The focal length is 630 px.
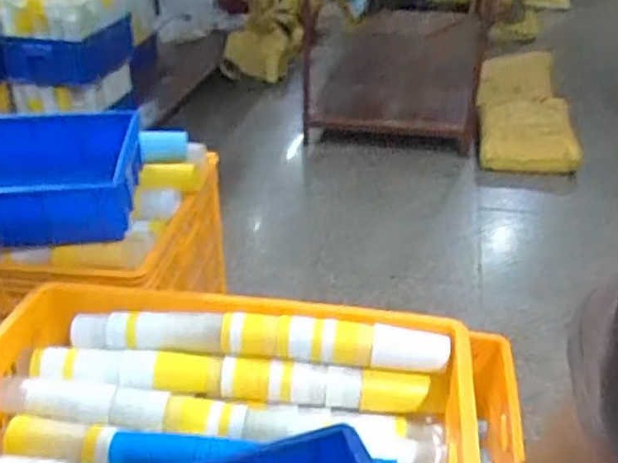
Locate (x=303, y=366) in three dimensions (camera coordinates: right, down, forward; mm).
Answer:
(-9, 191, 877)

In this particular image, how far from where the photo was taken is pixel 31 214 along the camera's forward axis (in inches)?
37.91

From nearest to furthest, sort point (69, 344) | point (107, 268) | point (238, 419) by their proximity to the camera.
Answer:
point (238, 419) < point (69, 344) < point (107, 268)

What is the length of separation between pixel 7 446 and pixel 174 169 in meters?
0.62

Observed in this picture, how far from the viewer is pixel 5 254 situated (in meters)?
1.00

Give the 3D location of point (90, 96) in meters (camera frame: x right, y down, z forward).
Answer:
(-0.798, -0.488, 2.318)

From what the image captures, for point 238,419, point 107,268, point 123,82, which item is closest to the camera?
point 238,419

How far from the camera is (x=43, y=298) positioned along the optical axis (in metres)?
0.91

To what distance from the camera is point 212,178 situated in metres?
1.33

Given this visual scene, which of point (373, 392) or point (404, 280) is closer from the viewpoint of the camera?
point (373, 392)

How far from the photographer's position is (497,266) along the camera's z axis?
2390 mm

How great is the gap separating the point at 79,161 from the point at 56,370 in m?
0.46

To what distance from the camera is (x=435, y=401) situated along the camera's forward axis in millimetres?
885

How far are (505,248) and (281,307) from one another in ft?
5.82

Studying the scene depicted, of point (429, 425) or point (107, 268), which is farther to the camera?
point (107, 268)

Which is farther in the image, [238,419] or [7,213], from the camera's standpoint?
[7,213]

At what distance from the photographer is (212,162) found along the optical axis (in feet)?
4.35

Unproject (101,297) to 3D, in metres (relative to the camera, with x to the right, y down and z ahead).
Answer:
(-0.321, 0.102, 0.952)

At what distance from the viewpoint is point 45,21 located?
2.48 m

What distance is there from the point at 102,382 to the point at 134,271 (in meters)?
0.21

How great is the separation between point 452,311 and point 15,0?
2.05m

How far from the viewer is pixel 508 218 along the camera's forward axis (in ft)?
9.04

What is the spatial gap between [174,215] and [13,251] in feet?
0.95
